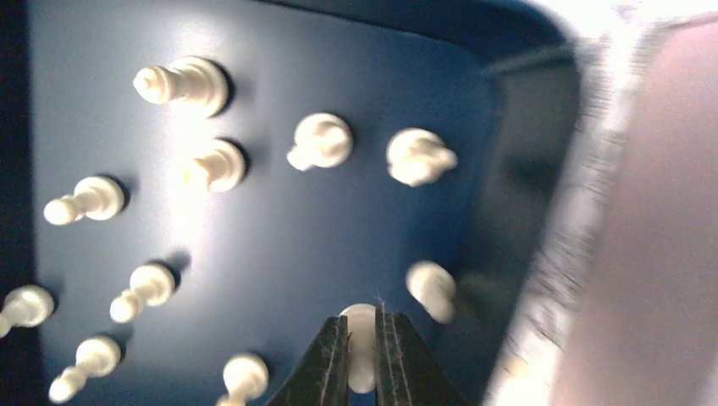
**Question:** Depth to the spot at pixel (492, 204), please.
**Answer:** 12.2 cm

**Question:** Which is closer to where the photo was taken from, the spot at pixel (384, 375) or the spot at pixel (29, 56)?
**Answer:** The spot at pixel (384, 375)

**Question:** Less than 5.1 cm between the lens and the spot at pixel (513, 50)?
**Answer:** Nope

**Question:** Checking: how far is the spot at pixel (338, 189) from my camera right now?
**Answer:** 13.2 cm

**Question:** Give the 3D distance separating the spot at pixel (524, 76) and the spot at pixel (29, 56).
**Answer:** 16.2 cm

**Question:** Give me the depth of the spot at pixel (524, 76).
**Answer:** 11.0 cm

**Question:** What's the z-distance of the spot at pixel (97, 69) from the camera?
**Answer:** 12.2 cm

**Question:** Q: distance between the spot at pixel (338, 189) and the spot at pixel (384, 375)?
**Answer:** 7.6 cm

